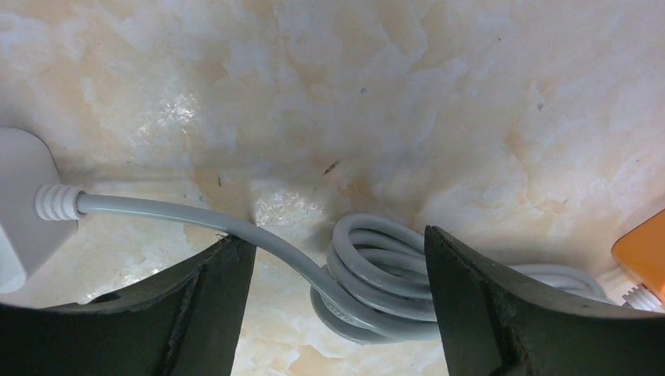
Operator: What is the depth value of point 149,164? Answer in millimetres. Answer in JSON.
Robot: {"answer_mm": 131}
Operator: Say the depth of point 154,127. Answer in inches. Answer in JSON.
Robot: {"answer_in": 4.9}
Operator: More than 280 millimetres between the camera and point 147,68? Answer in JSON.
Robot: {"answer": false}
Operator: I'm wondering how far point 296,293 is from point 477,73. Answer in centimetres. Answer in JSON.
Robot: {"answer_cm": 13.3}
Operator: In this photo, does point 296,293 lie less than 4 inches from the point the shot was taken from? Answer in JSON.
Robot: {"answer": false}
